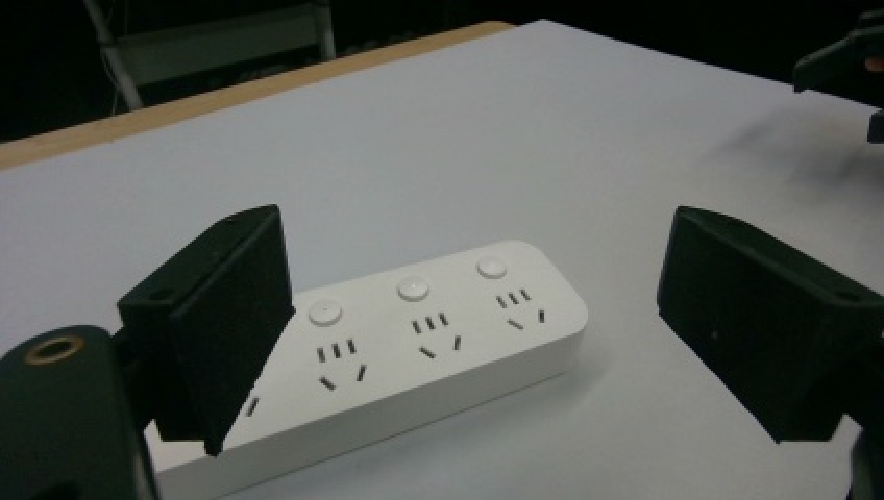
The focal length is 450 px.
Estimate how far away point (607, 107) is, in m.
0.46
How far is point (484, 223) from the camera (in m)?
0.31
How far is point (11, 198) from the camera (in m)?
0.32
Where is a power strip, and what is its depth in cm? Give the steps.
Location: (409, 342)
Edge pixels: (333, 286), (386, 435)
Apparent span = √((386 − 333)² + (435 − 286)²) = 158 px
Physical span ≈ 7.2 cm
Distance from the camera = focal length × physical span ÷ apparent span = 450 × 7.2 ÷ 158 = 20.5 cm
